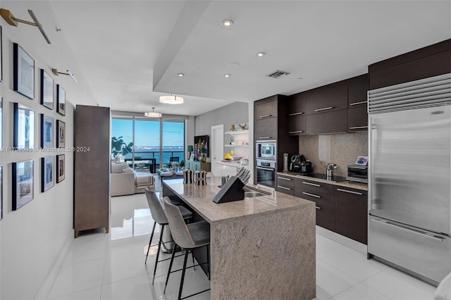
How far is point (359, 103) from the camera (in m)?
3.157
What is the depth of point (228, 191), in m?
2.053
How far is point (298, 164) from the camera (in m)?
4.246
